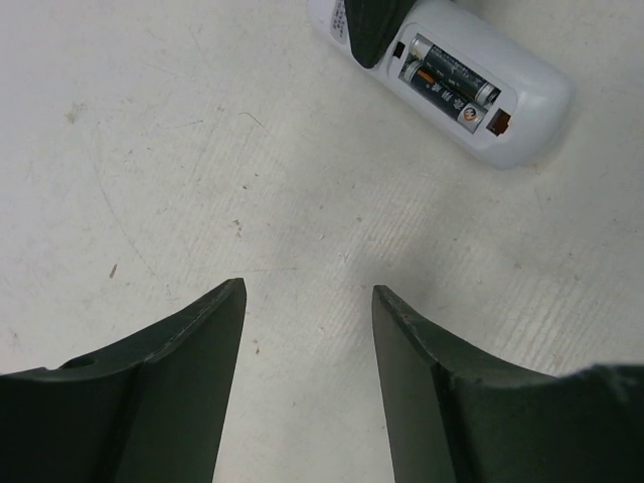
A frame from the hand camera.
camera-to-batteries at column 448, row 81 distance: 16.3 centimetres
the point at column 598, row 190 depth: 19.4 centimetres
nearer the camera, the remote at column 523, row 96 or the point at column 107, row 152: the remote at column 523, row 96
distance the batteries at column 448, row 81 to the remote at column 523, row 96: 3.0 centimetres
